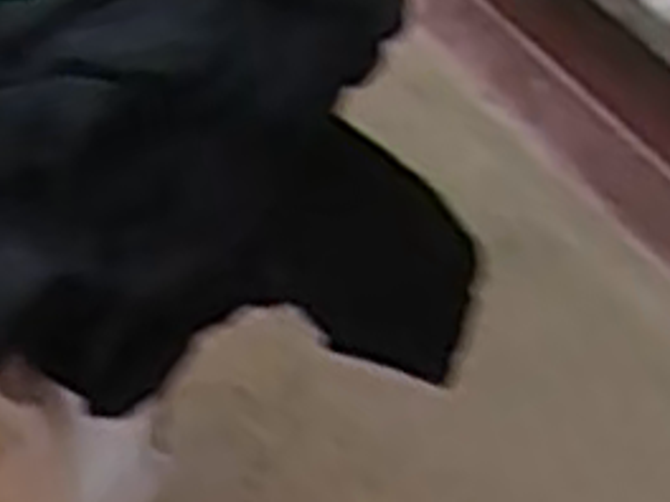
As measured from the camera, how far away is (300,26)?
0.38 metres

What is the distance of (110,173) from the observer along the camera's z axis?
0.38 meters

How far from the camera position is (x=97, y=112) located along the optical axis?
1.174 feet

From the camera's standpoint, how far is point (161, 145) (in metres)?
0.37

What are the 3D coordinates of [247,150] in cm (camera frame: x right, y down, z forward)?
(-2.3, -2.6, 39.9)

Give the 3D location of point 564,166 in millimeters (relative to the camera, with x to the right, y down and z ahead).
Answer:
(129, -49, 902)

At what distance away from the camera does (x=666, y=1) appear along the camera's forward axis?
780 millimetres

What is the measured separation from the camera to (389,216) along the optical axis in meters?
0.40

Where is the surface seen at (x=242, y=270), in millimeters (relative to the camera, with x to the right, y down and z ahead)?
(-22, 5, 373)

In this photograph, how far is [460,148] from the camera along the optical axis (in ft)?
2.91

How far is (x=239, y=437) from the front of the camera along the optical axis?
701 mm

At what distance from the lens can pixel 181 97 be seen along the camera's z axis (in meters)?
0.36
